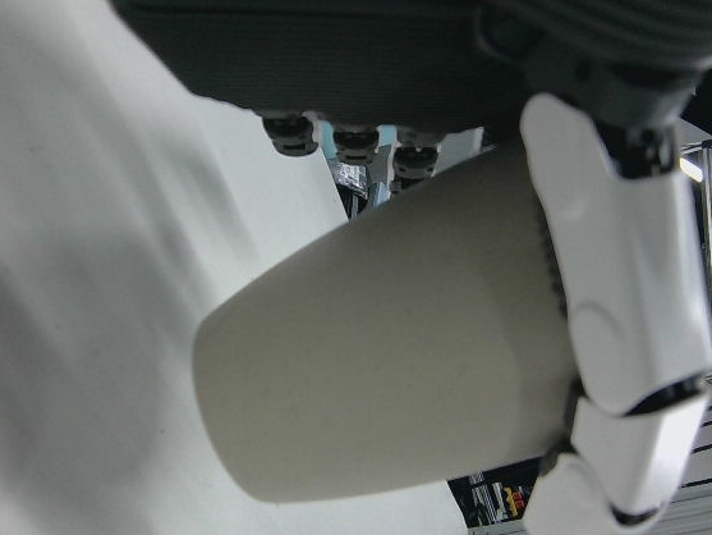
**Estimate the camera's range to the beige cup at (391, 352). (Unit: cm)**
Approx. 11.0 centimetres.

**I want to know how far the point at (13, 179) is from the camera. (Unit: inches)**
Approx. 6.2 inches.

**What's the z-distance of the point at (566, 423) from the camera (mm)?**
Approx. 103 millimetres.

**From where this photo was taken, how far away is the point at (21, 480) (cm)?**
Approx. 13.3 centimetres.

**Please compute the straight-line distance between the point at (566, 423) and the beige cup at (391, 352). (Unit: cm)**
Approx. 3.3 centimetres.

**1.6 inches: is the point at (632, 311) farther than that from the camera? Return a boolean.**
True

